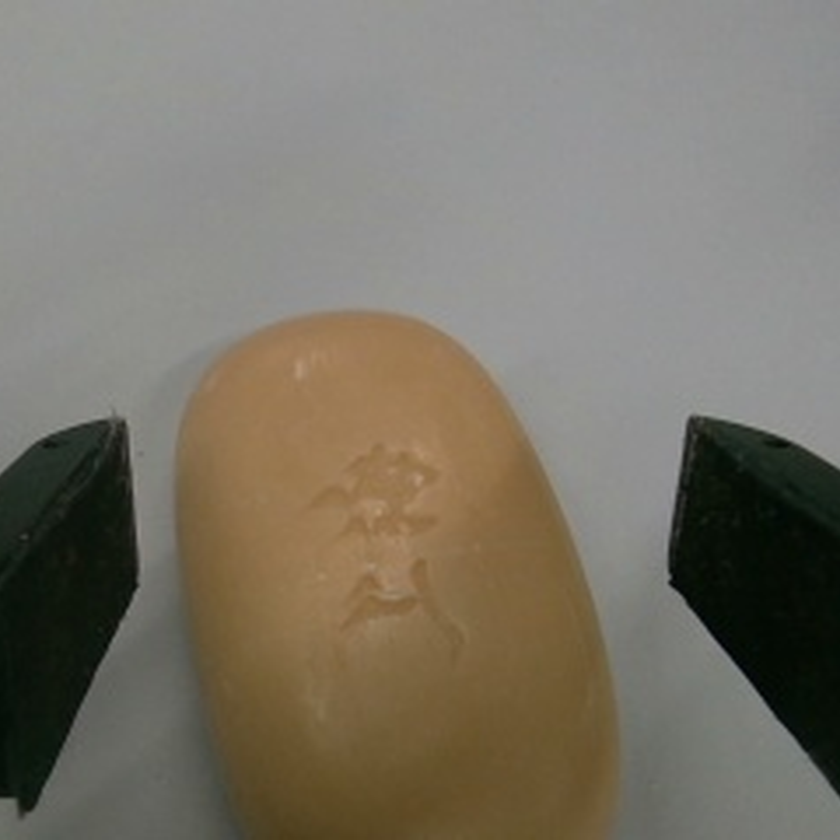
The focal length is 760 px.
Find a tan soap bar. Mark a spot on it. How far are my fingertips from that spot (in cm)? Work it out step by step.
Where the fingertips would meet: at (390, 470), depth ≈ 11.4 cm
Tan soap bar: at (393, 621), depth ≈ 10.1 cm
Ahead = object depth − fingertip depth = 10.1 − 11.4 = -1.3 cm
Right of the fingertips ≈ -0.1 cm
Down from the fingertips ≈ 1.9 cm
Straight-line distance = √(ahead² + right² + down²) = √((-1.3)² + (-0.1)² + 1.9²) = 2.3 cm
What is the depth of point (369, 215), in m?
0.164
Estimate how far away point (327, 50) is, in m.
0.187
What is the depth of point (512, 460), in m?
0.115
